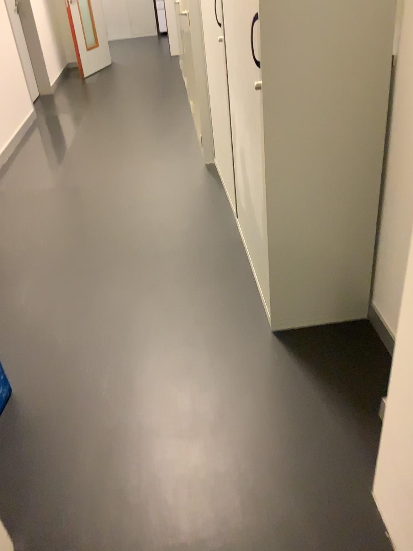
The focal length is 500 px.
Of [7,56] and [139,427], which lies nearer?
[139,427]

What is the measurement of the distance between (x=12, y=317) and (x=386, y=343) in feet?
5.27

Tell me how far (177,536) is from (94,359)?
2.70 ft

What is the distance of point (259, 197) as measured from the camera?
1.98 metres

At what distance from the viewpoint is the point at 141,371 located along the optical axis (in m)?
1.92

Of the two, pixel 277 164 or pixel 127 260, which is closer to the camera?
pixel 277 164

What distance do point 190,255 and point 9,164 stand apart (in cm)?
226

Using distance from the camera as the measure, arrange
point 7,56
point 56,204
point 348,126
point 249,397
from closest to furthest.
point 348,126, point 249,397, point 56,204, point 7,56

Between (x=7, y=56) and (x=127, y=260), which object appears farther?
(x=7, y=56)

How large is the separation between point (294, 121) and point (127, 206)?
175 cm

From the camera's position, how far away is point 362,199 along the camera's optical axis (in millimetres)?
1778

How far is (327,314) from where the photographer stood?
2.05m

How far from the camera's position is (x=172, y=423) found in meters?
1.69

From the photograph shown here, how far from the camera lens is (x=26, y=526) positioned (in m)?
1.42

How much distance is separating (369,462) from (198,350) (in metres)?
0.77

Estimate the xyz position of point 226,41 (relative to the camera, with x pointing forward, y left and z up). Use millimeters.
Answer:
(2158, -86, 1011)

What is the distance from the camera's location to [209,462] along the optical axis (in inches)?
60.9

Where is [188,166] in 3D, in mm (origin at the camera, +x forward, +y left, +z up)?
(3674, 131, 800)

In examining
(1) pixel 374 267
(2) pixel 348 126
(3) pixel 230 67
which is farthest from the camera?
(3) pixel 230 67

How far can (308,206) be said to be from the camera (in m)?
1.77

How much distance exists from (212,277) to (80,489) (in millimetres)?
1167

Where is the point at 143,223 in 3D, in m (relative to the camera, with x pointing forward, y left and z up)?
(2.95, 0.37, 0.31)

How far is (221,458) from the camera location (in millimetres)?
1556
